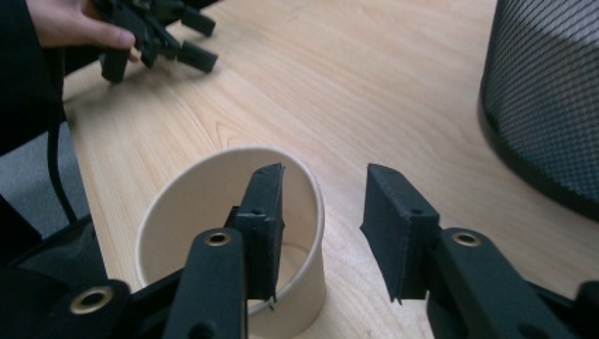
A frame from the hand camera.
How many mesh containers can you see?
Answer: One
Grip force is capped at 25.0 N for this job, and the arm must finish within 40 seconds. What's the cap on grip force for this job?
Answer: 25.0 N
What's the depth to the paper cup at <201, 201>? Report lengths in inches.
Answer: 5.8
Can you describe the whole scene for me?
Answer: Two dark gripper jaws reach over a light wood-grain tabletop, with one jaw over the opening of a pale cup. A black mesh container stands at the upper right. At the upper left, a hand is on a black jointed device.
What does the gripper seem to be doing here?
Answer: Possibly grasping a cup by its rim
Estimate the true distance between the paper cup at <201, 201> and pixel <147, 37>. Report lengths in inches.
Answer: 9.4
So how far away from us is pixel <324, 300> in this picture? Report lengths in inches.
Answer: 6.7
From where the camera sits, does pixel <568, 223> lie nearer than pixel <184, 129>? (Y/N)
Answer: Y
